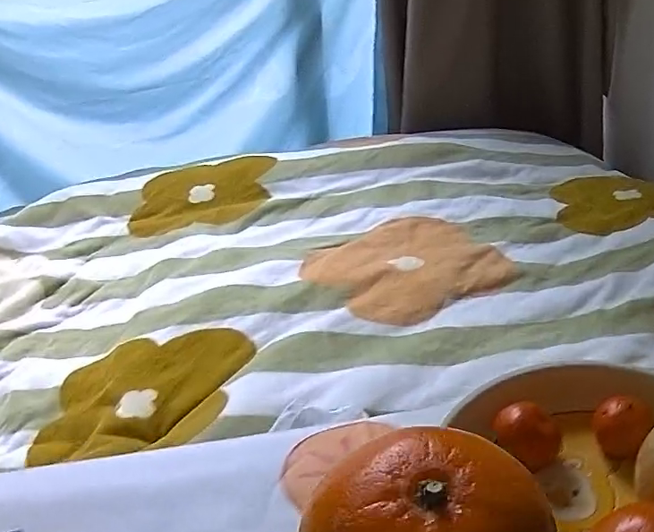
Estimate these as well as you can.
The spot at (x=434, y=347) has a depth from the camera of 76.7 cm.
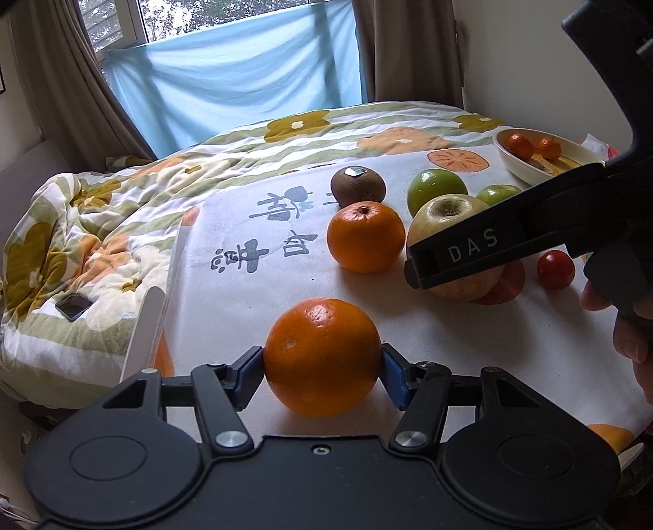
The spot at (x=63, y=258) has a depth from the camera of 61.5 cm.
